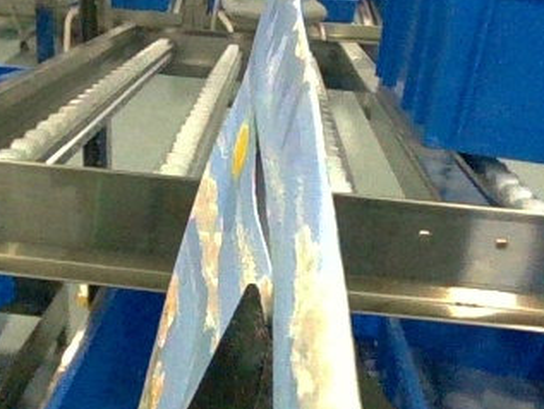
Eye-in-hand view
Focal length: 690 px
- Could you estimate how far the surface at (100,19) is from the camera (cm)?
= 119.9
- am i right that the surface at (21,220) is further from camera than the surface at (105,332)
Answer yes or no.
= No
- At what distance from the camera does the surface at (450,365) appear (cm)?
= 129.0
